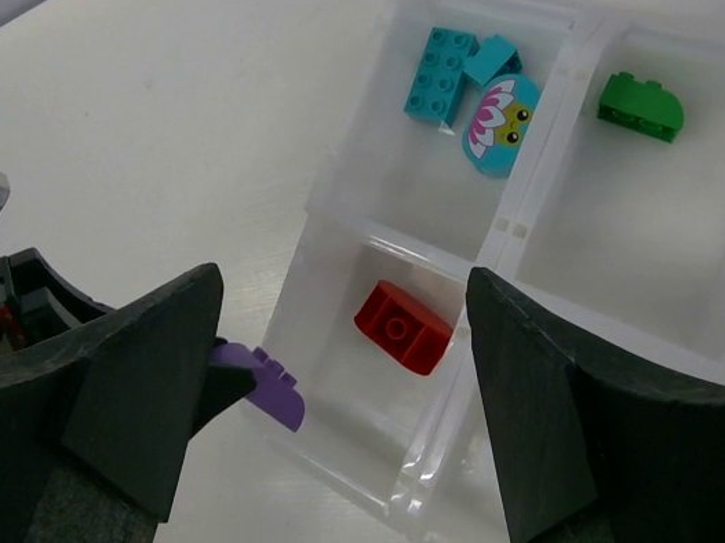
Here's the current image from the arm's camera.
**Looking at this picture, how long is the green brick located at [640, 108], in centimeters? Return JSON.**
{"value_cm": 4.6}

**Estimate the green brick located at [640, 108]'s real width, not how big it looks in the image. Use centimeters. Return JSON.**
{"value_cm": 3.1}

